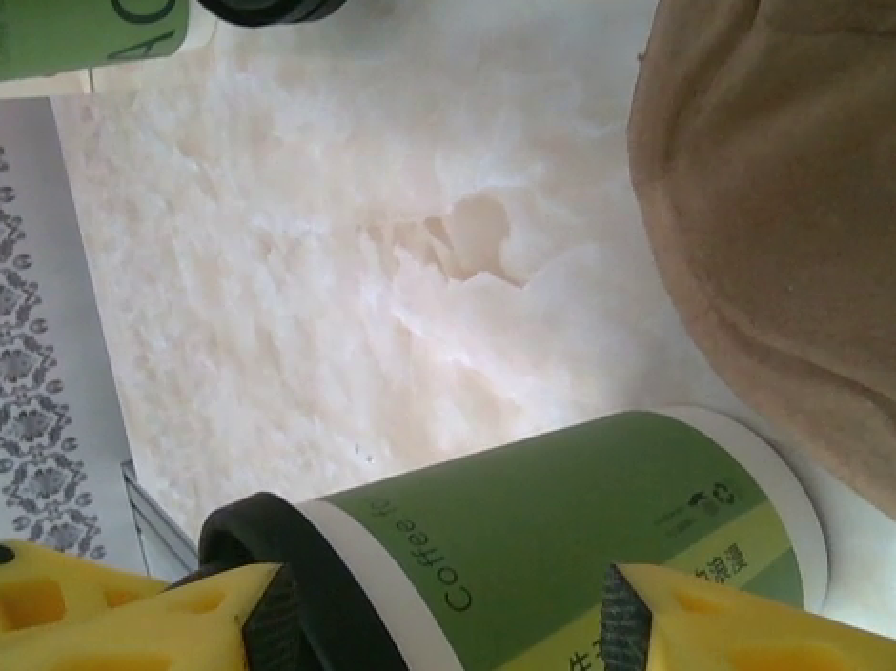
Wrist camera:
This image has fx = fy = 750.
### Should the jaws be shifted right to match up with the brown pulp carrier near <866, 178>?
Yep.

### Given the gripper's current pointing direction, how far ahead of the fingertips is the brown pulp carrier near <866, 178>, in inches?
Around 2.3 in.

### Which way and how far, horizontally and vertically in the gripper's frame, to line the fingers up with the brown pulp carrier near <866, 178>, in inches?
2.9 in to the right and 1.5 in up.

